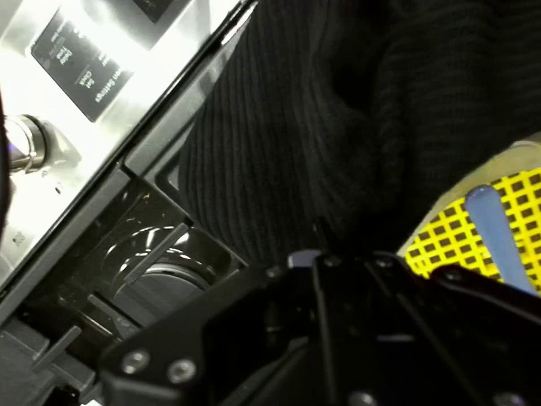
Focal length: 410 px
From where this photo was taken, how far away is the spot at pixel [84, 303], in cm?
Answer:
40.3 centimetres
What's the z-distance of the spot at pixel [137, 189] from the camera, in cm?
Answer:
33.1 centimetres
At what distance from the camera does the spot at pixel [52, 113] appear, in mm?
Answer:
334 millimetres
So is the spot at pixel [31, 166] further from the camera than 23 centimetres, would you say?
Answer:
yes
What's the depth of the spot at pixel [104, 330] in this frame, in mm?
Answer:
417 millimetres
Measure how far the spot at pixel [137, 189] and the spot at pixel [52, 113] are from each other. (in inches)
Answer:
3.7 inches
